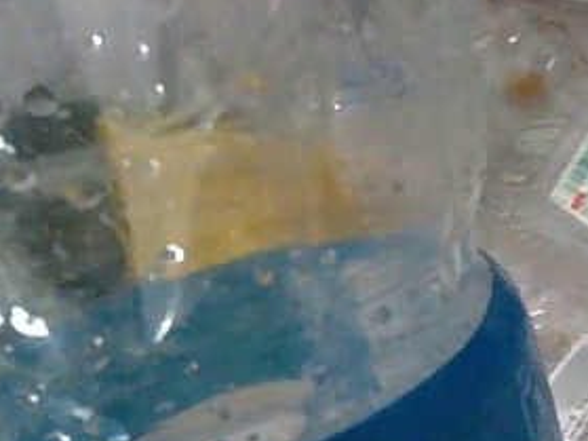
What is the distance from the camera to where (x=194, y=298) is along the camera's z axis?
6.2cm

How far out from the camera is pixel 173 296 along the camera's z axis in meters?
0.063

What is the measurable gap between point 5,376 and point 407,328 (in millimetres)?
31

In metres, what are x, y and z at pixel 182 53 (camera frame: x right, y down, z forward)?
(-0.009, -0.013, 0.069)

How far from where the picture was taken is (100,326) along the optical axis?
62 millimetres

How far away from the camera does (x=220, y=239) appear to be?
0.065m

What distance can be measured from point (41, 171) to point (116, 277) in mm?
10

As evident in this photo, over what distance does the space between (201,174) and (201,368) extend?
1.6 centimetres

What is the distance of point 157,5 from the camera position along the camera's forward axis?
0.225 ft

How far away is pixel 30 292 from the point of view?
0.063 metres

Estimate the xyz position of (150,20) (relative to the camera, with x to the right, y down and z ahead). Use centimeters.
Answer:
(-1.1, -1.6, 6.8)

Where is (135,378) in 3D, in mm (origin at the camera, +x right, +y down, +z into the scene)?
(-12, 12, 60)

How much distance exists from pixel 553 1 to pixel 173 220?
0.346 metres

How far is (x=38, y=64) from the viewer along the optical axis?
66 mm

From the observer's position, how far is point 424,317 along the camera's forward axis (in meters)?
0.066

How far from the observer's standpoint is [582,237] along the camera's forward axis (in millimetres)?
256

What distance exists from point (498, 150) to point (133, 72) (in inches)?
12.78
